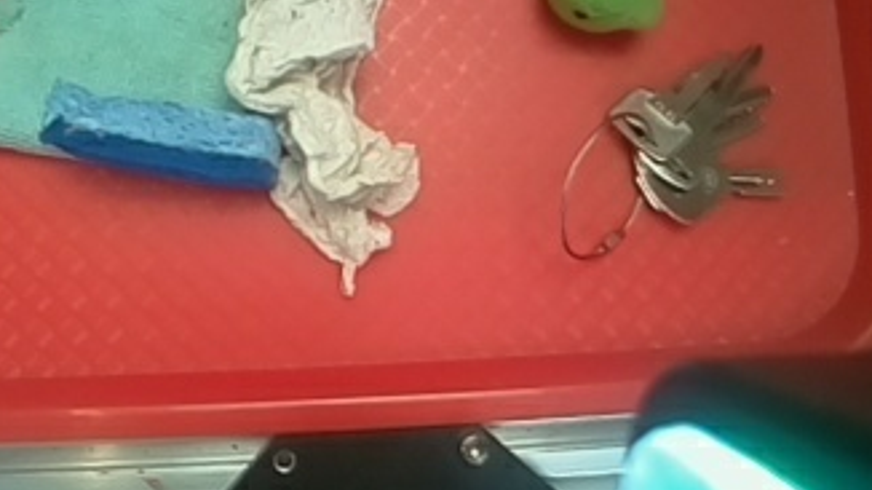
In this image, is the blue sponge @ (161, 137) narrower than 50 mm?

yes

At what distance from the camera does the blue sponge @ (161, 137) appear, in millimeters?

264 mm

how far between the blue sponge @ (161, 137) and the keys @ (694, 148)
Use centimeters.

17.4 cm

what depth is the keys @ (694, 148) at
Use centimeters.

29.1 cm

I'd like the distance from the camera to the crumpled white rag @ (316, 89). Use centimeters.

27.5 cm

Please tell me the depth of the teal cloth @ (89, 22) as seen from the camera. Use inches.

11.6 in

